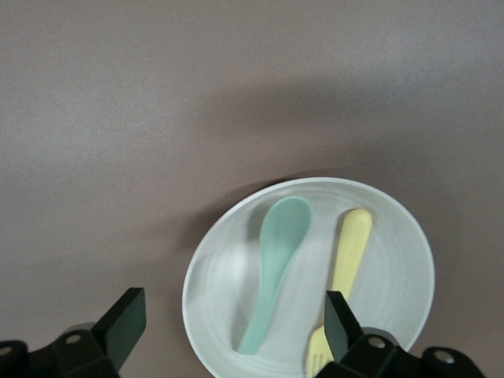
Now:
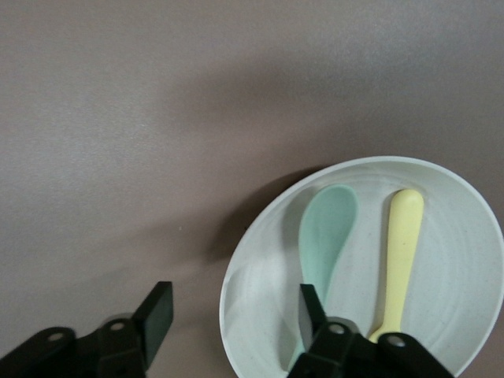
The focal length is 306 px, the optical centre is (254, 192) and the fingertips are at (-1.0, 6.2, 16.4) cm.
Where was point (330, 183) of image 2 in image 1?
[292, 194]
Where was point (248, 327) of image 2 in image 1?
[207, 307]
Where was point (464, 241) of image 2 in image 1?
[403, 261]
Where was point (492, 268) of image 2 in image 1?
[422, 286]
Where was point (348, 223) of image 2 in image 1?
[303, 231]
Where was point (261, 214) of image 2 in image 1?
[228, 211]
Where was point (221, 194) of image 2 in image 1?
[200, 191]
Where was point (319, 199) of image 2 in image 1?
[279, 207]
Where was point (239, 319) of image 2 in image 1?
[200, 299]
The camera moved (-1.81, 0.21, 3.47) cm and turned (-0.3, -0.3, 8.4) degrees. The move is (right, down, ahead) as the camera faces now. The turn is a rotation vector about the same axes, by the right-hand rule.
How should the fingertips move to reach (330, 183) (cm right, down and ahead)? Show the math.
Same point in image 1: (292, 194)
Lens distortion: small
Without the rotation = (292, 194) rotated by (0.3, 0.3, -8.4) degrees = (293, 187)
Disparity in x = 293 - 330 = -37 px
Pixels from centre = 293 - 254 = 39 px
Depth = (focal length * move right - pixels from centre * move ahead) / disparity = (306 * (-1.81) - 39 * 3.47) / (-37) = (-553.86 - 135.33) / (-37) = -689.19 / (-37) = 18.6 cm
Right of the camera = (x - centre x) * depth / focal length = (330 - 254) * 18.6 / 306 = 4.6 cm
Down from the camera = (y - centre y) * depth / focal length = (183 - 192) * 18.6 / 306 = -0.5 cm
Offset = (right, down, depth) - fingertips = (4.6, -0.5, 18.6) - (-1.0, 6.2, 16.4) = (5.6, -6.7, 2.2) cm
Between the fingers? no
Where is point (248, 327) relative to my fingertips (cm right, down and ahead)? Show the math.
Same point in image 1: (207, 307)
Lens distortion: small
Without the rotation = (207, 307) rotated by (0.3, 0.3, -8.4) degrees = (226, 311)
Disparity in x = 226 - 248 = -22 px
Pixels from centre = 226 - 254 = -28 px
Depth = (focal length * move right - pixels from centre * move ahead) / disparity = (306 * (-1.81) - (-28) * 3.47) / (-22) = (-553.86 - (-97.16)) / (-22) = -456.7 / (-22) = 20.8 cm
Right of the camera = (x - centre x) * depth / focal length = (248 - 254) * 20.8 / 306 = -0.4 cm
Down from the camera = (y - centre y) * depth / focal length = (327 - 192) * 20.8 / 306 = 9.2 cm
Offset = (right, down, depth) - fingertips = (-0.4, 9.2, 20.8) - (-1.0, 6.2, 16.4) = (0.6, 3.0, 4.4) cm
Between the fingers? no
